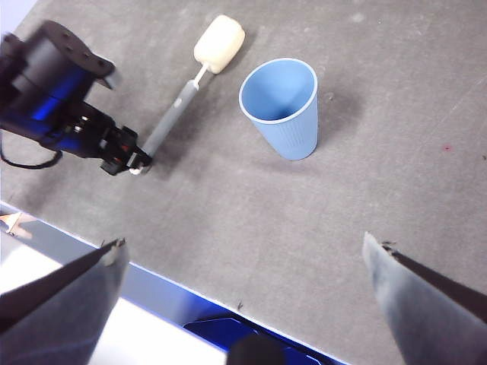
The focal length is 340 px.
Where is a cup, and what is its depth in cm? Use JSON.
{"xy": [278, 95], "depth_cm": 41.6}
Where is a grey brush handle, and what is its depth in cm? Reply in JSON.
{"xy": [171, 115], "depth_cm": 50.4}
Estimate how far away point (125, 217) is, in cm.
48.2
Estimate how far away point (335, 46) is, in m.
0.49
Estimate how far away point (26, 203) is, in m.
0.55
